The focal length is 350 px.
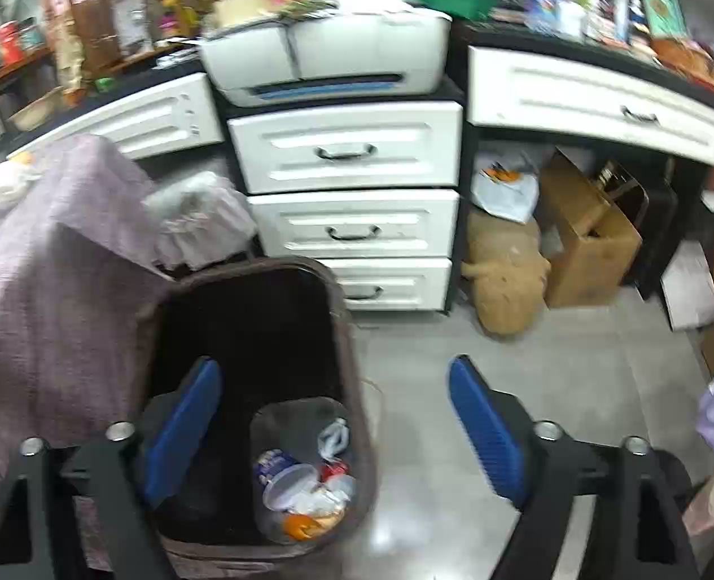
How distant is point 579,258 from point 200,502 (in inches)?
37.86

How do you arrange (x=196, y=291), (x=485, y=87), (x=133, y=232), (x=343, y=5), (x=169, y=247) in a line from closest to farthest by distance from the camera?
(x=133, y=232) < (x=196, y=291) < (x=343, y=5) < (x=485, y=87) < (x=169, y=247)

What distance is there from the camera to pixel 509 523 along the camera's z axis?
57.5 centimetres

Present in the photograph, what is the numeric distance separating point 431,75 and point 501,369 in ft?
2.332

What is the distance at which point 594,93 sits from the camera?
467mm

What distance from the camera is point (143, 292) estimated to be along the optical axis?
11.84 inches

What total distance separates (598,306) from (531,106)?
28.85 inches

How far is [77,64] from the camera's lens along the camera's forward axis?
47.8cm

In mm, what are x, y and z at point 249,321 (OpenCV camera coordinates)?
(-134, 41, 420)

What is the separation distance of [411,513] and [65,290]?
724 millimetres

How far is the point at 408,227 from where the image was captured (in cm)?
72.1

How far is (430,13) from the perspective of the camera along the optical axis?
0.395m

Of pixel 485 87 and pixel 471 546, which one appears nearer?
pixel 485 87

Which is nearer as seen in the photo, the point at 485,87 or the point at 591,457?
the point at 591,457

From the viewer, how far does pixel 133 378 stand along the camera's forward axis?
27.8 centimetres

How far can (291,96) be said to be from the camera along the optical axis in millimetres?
531

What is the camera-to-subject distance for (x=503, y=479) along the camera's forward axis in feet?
0.231

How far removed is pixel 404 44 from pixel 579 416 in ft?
2.963

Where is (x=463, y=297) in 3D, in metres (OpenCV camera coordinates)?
(0.321, 0.025, 1.012)

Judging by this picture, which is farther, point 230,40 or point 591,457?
point 230,40

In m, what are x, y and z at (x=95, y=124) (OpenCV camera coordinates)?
(-0.584, -0.366, 0.550)

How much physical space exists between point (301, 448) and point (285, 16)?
67.0 cm

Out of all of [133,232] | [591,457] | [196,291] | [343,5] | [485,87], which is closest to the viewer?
[591,457]
